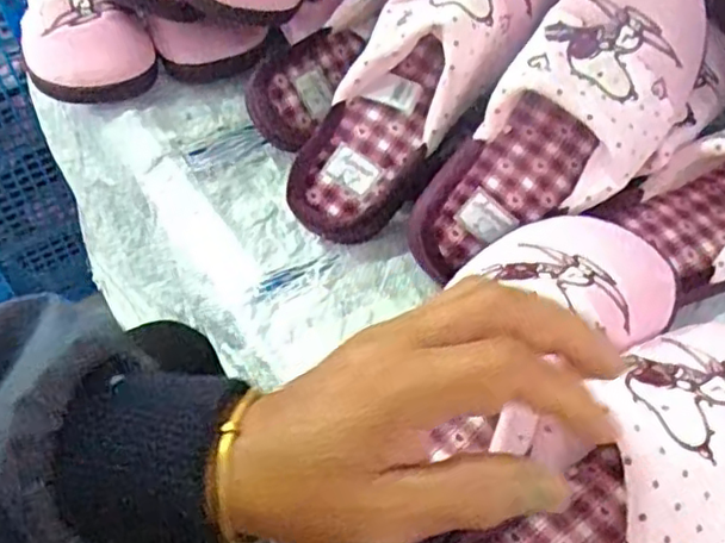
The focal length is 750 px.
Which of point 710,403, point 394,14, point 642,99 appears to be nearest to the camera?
point 710,403

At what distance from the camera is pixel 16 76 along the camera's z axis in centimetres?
82.3

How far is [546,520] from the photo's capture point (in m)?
0.357

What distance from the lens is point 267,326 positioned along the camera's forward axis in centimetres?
45.9

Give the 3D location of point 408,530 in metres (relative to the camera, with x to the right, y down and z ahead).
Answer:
(0.015, 0.087, 0.258)

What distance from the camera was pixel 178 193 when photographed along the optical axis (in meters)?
0.523

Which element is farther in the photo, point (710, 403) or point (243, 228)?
point (243, 228)

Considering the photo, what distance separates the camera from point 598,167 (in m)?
0.444

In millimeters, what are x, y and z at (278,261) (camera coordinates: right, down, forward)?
(-55, -7, 482)

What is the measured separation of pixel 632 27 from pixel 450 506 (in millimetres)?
315

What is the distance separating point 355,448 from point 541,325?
78mm

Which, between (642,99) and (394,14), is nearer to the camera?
(642,99)

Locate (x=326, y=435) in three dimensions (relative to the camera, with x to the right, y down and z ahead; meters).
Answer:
(-0.013, 0.056, 0.260)

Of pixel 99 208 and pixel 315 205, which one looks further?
pixel 99 208

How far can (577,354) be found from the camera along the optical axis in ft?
0.886

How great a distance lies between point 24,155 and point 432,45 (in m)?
0.615

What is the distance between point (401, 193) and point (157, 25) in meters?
0.239

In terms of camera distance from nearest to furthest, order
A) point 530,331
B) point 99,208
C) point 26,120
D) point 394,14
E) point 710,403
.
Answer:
point 530,331, point 710,403, point 394,14, point 99,208, point 26,120

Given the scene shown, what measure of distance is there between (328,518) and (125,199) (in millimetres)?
410

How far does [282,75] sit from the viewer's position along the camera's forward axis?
531 millimetres

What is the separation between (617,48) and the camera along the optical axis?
43.6 cm

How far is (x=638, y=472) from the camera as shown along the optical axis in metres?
0.323

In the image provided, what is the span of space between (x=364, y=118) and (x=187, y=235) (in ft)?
0.474
